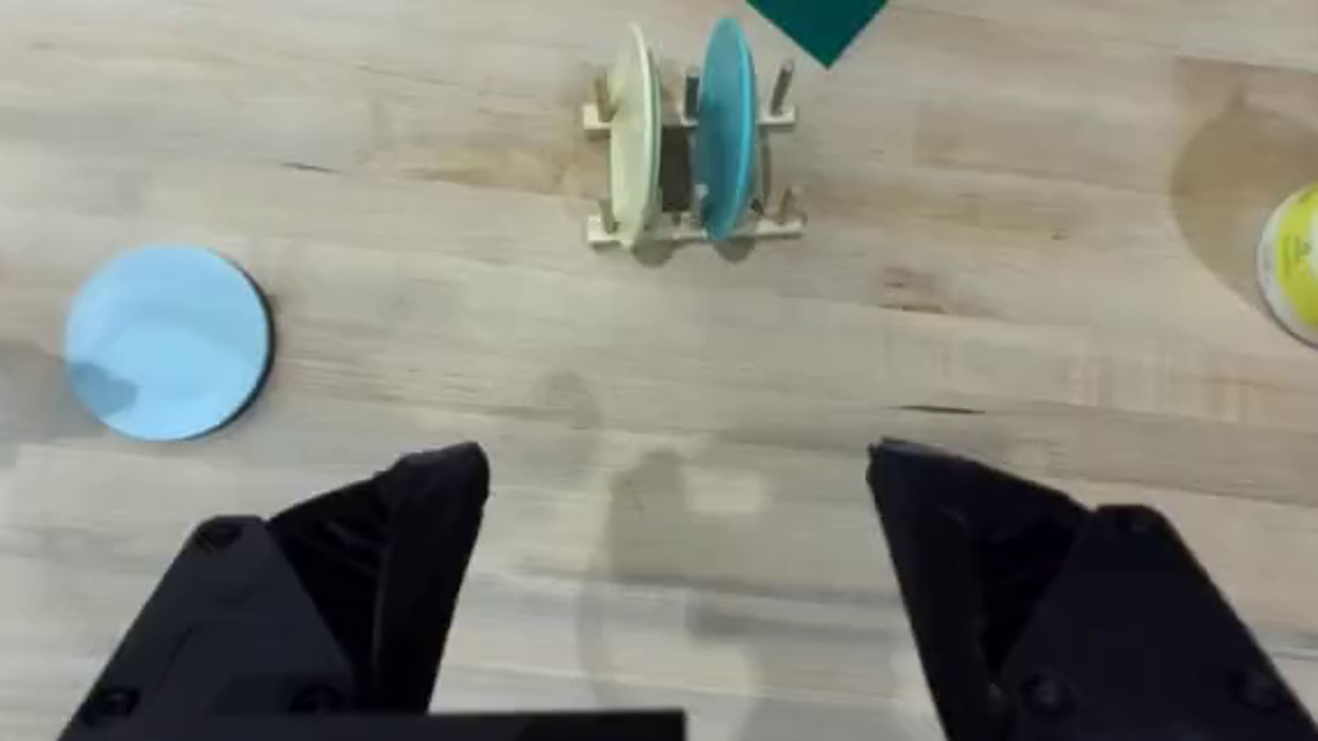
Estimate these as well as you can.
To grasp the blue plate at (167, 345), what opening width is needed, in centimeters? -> 11.9 centimeters
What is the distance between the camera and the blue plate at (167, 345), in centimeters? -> 49.1 centimeters
